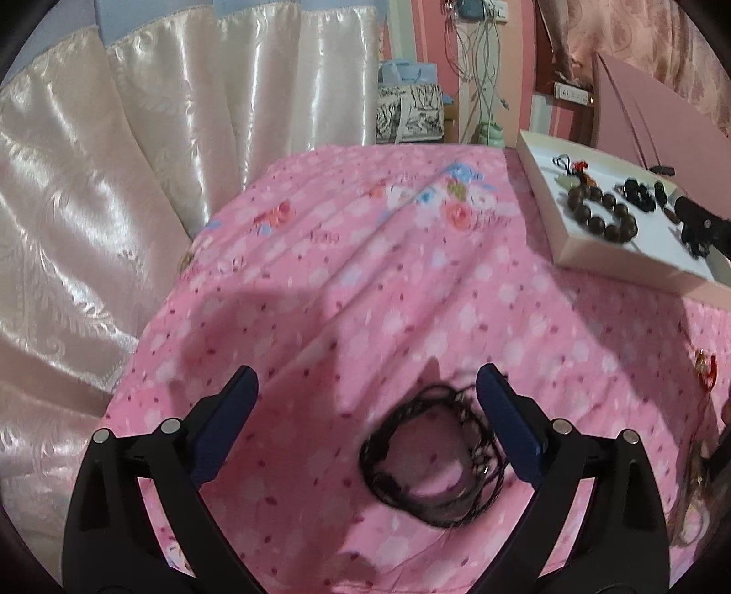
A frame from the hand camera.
Q1. For this image, is the camera closer to point <447, 359> or not, when compared with point <263, 431>? (yes/no)
A1. No

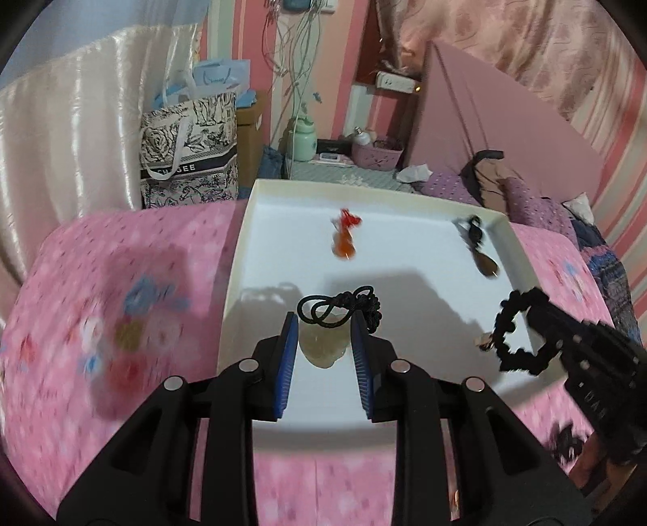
Q2. For this image, is the camera closer to point <316, 466> or not, when compared with point <433, 205>? (yes/no)
A2. Yes

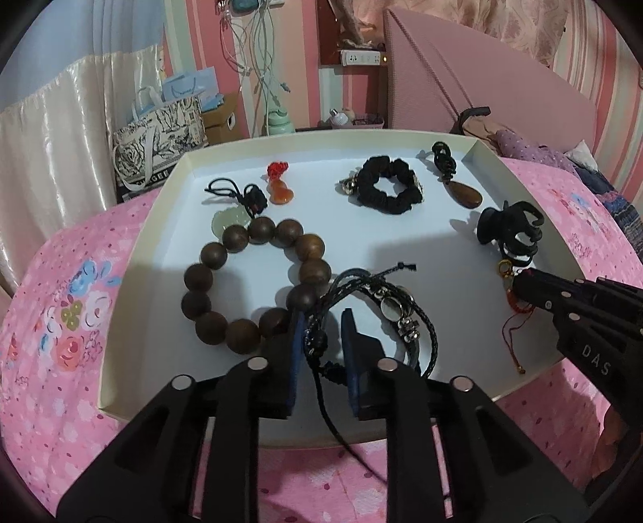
Q3. For this image, is the camera closer to point <267, 355> or not, when compared with point <193, 239>? (yes/no)
A3. Yes

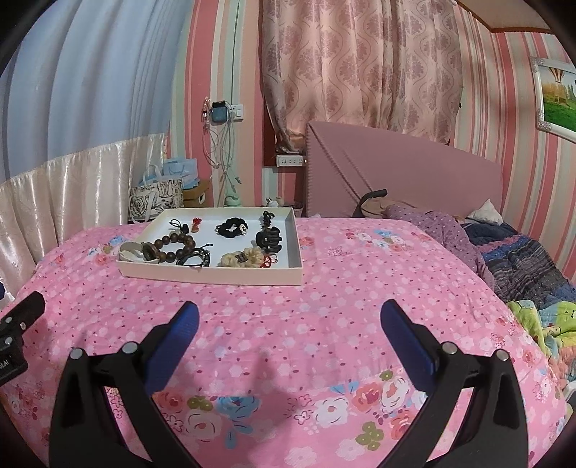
Q4. For this image, is the camera closer to point <228, 127> or not, when compared with point <313, 314>? (yes/no)
A4. No

